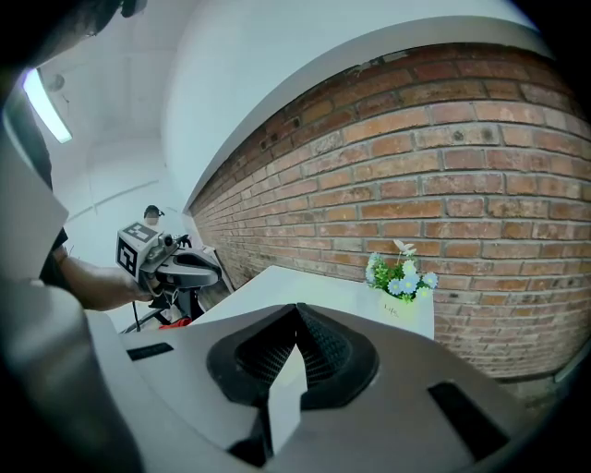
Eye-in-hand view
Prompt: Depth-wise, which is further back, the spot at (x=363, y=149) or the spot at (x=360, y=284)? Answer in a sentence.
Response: Between the spot at (x=363, y=149) and the spot at (x=360, y=284), the object deeper in the scene is the spot at (x=360, y=284).

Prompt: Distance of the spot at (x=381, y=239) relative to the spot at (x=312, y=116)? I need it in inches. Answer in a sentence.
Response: The distance of the spot at (x=312, y=116) from the spot at (x=381, y=239) is about 18.2 in.

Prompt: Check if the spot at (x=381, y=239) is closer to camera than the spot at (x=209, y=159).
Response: Yes

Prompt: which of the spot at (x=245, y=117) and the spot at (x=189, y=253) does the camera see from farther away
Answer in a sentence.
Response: Of the spot at (x=245, y=117) and the spot at (x=189, y=253), the camera is farther from the spot at (x=245, y=117).

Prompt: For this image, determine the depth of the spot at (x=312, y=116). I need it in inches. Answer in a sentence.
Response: The image puts the spot at (x=312, y=116) at a depth of 14.8 in.

